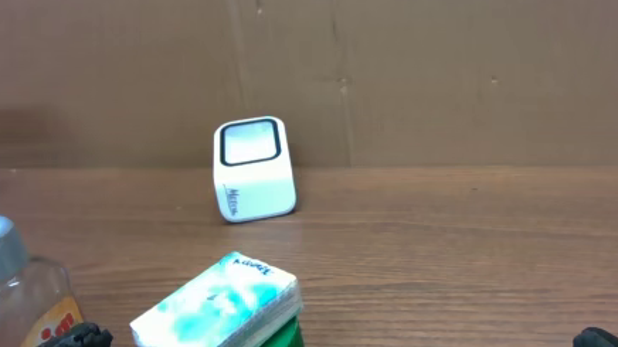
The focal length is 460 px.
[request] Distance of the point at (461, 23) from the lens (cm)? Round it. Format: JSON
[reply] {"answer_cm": 53}
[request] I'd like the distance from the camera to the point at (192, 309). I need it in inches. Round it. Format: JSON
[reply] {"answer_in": 9}
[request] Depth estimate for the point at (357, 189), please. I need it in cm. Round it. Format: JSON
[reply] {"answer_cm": 58}
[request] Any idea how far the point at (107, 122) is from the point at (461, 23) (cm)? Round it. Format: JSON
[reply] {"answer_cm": 57}
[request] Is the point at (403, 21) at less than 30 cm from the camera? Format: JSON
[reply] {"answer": false}
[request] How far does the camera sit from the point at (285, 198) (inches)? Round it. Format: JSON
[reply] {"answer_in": 21}
